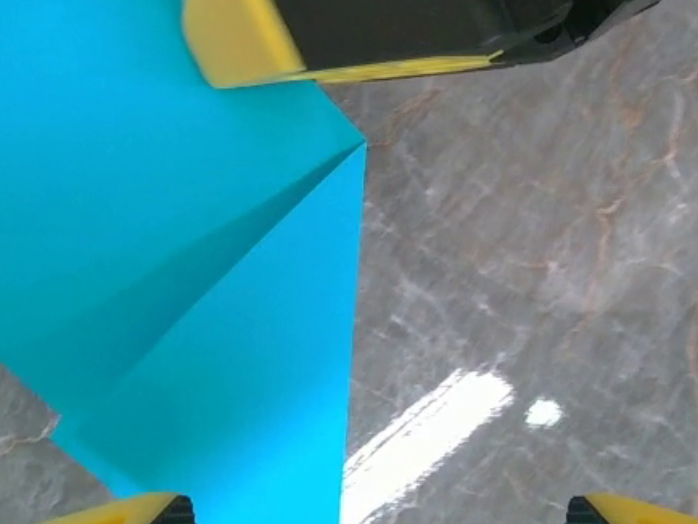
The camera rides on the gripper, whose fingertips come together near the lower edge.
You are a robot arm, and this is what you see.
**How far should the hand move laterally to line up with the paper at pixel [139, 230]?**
0.051 m to the left.

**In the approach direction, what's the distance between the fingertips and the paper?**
0.055 m.

